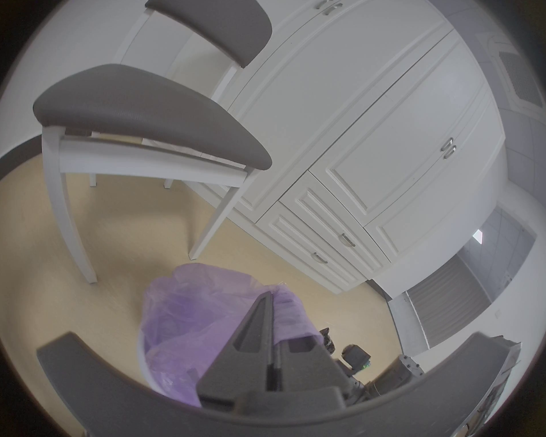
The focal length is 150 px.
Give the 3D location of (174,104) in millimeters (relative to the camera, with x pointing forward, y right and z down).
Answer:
(154, -140, -163)

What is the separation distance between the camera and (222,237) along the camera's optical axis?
652 millimetres

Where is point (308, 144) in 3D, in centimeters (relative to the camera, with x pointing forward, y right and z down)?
(52.3, 13.6, -28.1)

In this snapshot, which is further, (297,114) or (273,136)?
(273,136)

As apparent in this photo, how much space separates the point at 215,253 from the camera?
1.871ft

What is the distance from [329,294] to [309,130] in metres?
0.98

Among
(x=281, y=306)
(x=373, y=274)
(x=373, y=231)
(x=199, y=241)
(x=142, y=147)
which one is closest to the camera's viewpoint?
(x=281, y=306)

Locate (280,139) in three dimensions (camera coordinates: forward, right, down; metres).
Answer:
(0.529, 0.029, -0.303)

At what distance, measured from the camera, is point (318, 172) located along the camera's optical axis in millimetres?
570

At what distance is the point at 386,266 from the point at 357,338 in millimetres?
554

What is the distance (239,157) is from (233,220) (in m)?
0.57

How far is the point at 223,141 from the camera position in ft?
0.60

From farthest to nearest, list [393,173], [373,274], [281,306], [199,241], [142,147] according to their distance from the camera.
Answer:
[373,274] > [393,173] > [199,241] > [142,147] > [281,306]

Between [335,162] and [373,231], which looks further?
[373,231]

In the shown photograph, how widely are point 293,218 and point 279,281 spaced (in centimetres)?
32.6

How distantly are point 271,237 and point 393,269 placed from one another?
1708 mm

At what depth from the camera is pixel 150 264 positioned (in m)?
0.37

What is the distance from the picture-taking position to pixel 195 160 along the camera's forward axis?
0.668ft

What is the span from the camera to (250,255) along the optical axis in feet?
2.28

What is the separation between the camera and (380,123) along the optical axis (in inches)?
16.97

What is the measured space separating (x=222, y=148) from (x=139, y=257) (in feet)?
1.44

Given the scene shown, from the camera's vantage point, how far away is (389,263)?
745 millimetres

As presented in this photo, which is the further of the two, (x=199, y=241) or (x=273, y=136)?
(x=273, y=136)
